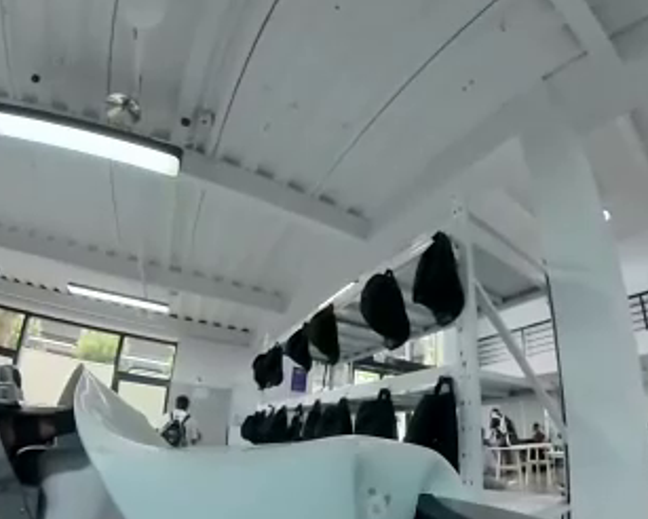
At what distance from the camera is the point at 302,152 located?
2080 mm

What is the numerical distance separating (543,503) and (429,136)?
6.198ft

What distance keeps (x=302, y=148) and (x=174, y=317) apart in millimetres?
3815

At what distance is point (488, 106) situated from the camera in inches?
60.35

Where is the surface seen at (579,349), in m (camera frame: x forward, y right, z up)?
(0.773, 0.803, -0.257)

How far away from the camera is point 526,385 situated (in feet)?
2.538

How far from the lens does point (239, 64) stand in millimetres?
1598

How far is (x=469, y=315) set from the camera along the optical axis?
27.56 inches

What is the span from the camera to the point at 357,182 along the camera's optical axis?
222.9 centimetres

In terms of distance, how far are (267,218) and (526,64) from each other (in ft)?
6.803

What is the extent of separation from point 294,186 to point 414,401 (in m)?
1.791

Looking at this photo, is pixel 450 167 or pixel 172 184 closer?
pixel 450 167

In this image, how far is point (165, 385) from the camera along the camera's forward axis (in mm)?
4618

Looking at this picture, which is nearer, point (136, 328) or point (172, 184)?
point (172, 184)

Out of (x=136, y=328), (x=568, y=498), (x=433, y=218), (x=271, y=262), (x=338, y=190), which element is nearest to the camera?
(x=568, y=498)

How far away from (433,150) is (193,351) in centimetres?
433.8

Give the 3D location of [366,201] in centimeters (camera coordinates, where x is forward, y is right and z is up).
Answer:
(236.7, 29.3, 42.6)

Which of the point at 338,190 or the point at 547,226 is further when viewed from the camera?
the point at 338,190

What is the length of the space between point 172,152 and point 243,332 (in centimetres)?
382.2

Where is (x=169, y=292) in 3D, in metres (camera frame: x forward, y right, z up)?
(4.157, -1.981, -0.351)

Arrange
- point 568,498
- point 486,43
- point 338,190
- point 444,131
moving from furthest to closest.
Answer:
1. point 338,190
2. point 444,131
3. point 486,43
4. point 568,498

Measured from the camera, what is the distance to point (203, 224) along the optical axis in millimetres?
2866

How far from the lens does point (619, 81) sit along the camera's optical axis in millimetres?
969
